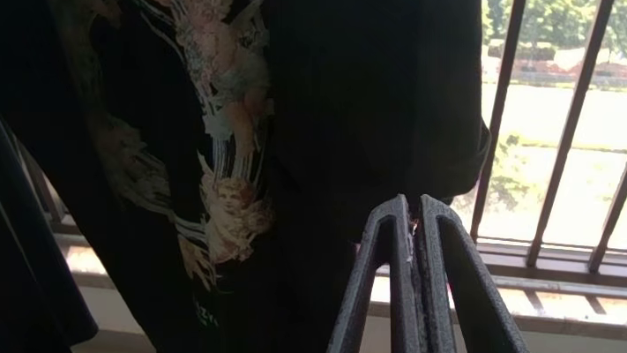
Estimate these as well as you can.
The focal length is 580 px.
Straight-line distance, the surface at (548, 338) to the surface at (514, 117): 45.8 centimetres.
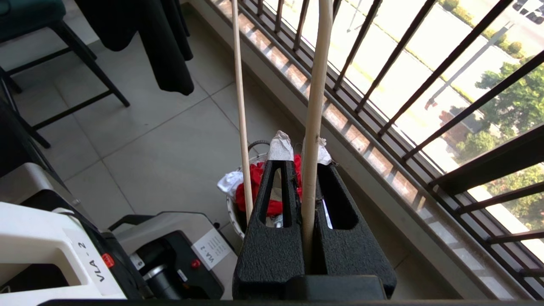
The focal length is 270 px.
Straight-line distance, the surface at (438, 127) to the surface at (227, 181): 69.6 centimetres.
